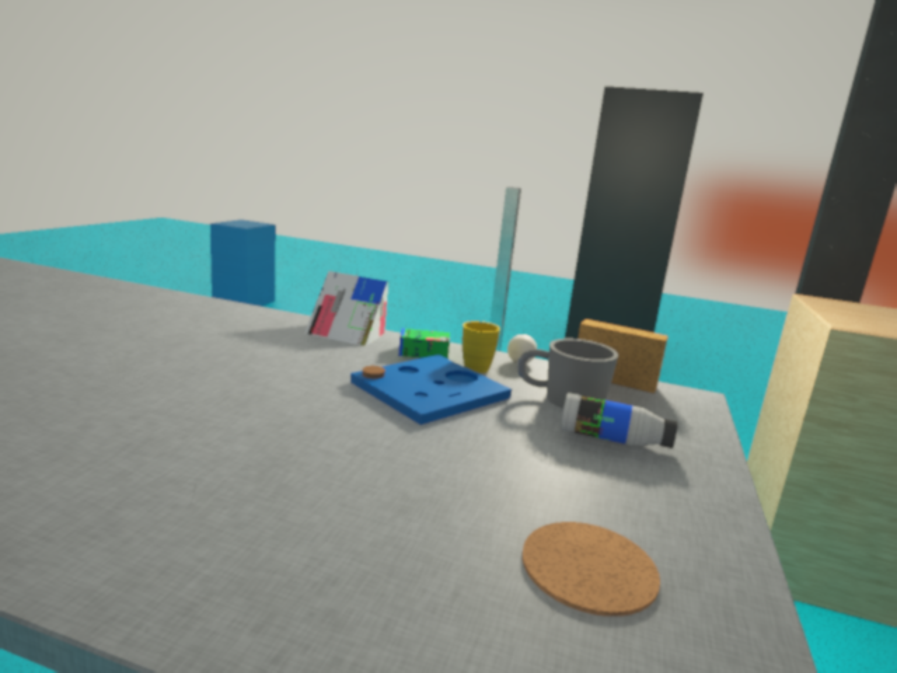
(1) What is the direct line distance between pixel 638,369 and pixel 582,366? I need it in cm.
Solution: about 14.6 centimetres
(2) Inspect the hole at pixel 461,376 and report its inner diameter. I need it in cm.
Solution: about 4.3 centimetres
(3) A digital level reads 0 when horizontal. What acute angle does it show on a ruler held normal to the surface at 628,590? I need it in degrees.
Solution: about 90 deg
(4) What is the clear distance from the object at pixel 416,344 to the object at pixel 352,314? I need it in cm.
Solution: about 4.4 centimetres
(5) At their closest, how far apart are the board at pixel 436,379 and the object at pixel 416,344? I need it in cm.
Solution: about 1.6 centimetres
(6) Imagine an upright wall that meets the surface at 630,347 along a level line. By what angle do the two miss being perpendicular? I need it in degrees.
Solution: about 90 deg
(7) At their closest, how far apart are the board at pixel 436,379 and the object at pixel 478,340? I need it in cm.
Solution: about 1.3 centimetres
